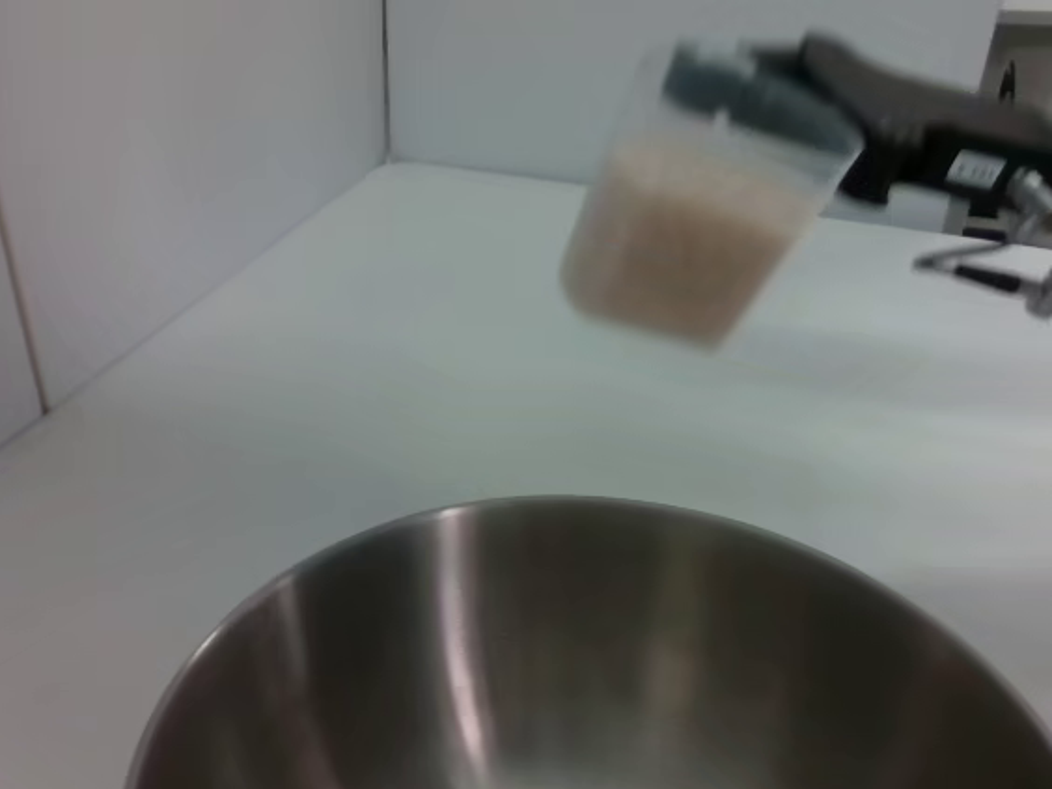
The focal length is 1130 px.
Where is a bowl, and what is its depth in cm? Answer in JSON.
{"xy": [536, 694], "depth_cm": 36.8}
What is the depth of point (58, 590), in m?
0.46
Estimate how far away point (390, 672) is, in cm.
35.0
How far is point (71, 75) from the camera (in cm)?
52.9
